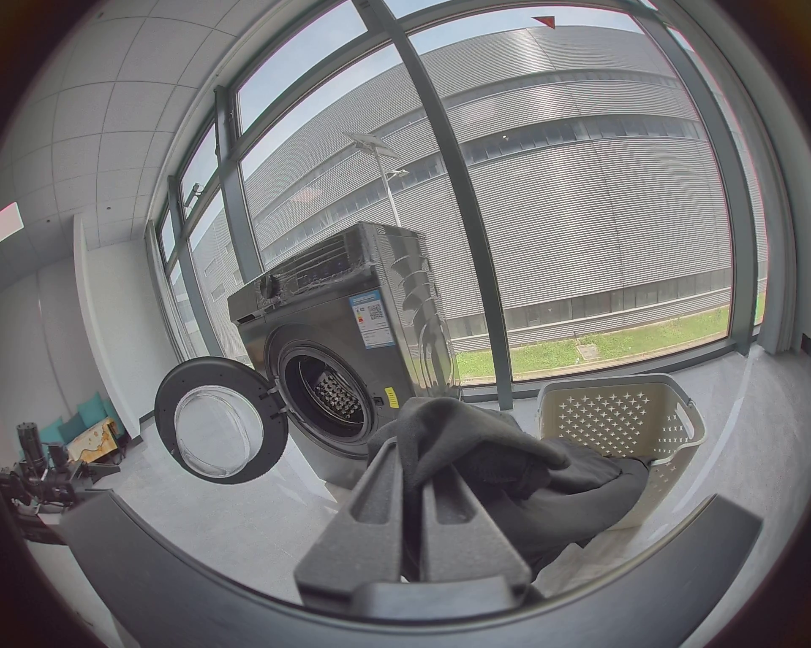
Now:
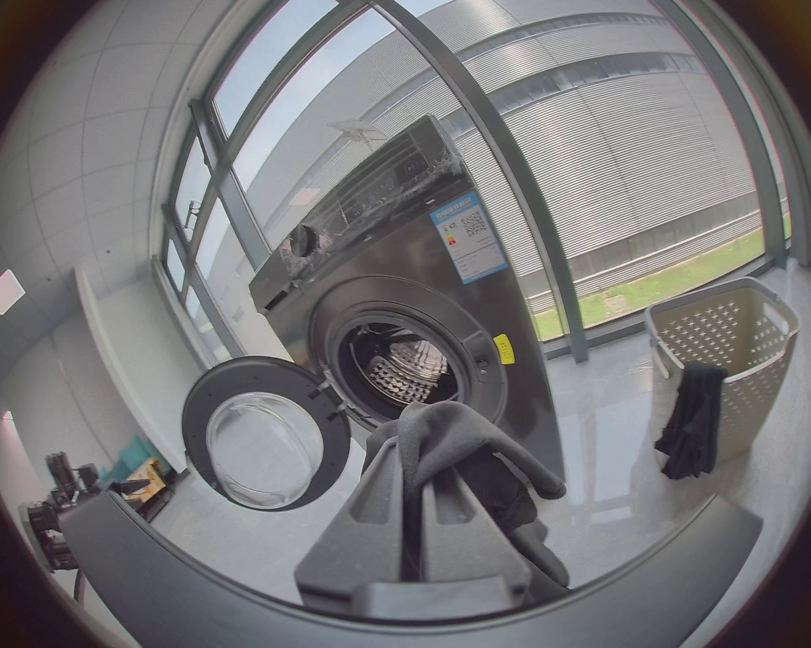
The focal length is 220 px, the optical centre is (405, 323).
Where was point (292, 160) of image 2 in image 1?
[291, 174]
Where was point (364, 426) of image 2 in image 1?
[299, 427]
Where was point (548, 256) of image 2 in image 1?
[485, 316]
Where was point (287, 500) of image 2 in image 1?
[227, 473]
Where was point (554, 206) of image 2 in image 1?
[505, 271]
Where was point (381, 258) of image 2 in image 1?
[317, 316]
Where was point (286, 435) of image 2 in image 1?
[236, 423]
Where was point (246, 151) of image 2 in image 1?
[257, 149]
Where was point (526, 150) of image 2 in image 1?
[490, 217]
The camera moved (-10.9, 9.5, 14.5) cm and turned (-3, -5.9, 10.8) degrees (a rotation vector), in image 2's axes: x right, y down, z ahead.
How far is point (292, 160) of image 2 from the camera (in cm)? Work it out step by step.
Match in image 1: (291, 174)
Lens distortion: too large to triangulate
Depth ≈ 98.5 cm
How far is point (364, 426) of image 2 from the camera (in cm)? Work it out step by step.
Match in image 1: (299, 427)
Lens distortion: too large to triangulate
Depth ≈ 58.7 cm
